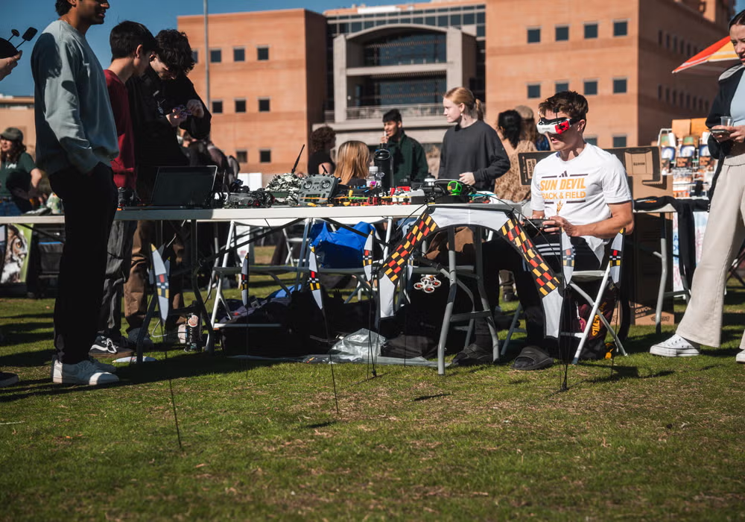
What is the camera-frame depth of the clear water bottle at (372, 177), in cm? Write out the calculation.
Opposite edges: (372, 165), (371, 188)
Real size across the line of sight ≈ 14.0 cm
Size in pixels = √((372 - 371)² + (188 - 165)²) = 23 px
Focal length ≈ 920 px
Distance from the camera = focal length · real size / size in pixels = 920 · 14.0 / 23 = 560.0 cm
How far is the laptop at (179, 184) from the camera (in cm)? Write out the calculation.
Opposite edges: (153, 187), (213, 187)
Real size across the line of sight ≈ 35.0 cm
Size in pixels = 213 - 153 = 60 px
Distance from the camera = focal length · real size / size in pixels = 920 · 35.0 / 60 = 536.7 cm
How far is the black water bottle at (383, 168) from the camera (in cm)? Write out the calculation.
Opposite edges: (383, 146), (386, 191)
Real size across the line of sight ≈ 27.9 cm
Size in pixels = √((386 - 383)² + (191 - 146)²) = 45 px
Distance from the camera = focal length · real size / size in pixels = 920 · 27.9 / 45 = 570.4 cm
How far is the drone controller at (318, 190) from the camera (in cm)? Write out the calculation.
Opposite edges: (300, 188), (336, 188)
Real size across the line of sight ≈ 21.1 cm
Size in pixels = 336 - 300 = 36 px
Distance from the camera = focal length · real size / size in pixels = 920 · 21.1 / 36 = 539.2 cm
